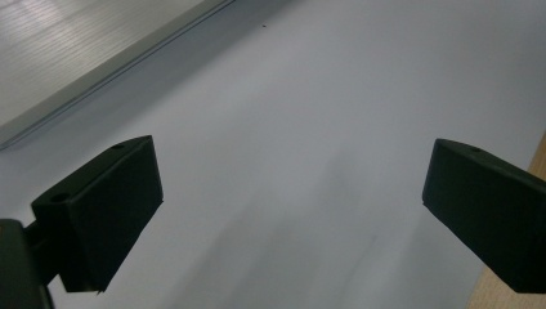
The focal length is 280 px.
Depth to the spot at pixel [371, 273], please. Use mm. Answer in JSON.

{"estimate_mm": 126}

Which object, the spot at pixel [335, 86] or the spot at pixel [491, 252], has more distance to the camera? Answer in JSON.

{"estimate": "spot at pixel [335, 86]"}

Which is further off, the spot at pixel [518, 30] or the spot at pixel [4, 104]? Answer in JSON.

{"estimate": "spot at pixel [518, 30]"}

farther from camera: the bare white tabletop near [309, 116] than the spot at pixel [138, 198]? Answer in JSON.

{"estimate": true}

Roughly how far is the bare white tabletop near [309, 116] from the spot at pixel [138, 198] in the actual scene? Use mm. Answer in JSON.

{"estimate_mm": 118}

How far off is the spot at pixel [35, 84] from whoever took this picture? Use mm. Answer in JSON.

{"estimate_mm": 173}

